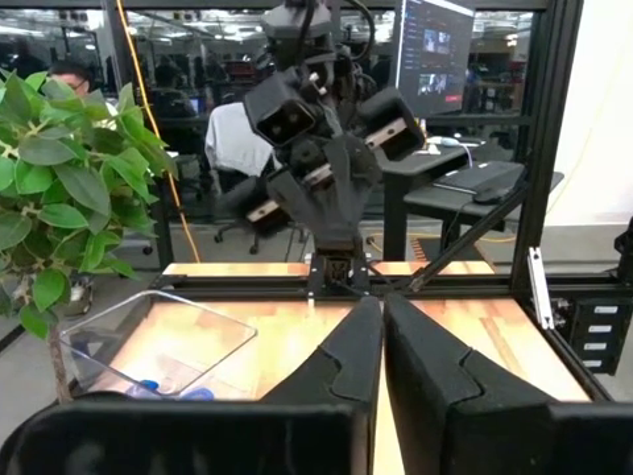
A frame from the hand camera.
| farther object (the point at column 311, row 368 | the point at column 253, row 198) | the point at column 253, row 198 |
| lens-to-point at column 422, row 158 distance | 138 cm |
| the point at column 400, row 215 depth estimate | 129 cm |
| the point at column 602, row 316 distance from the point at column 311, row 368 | 93 cm |
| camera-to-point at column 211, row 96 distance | 353 cm |
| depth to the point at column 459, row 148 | 152 cm |
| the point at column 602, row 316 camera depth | 80 cm |
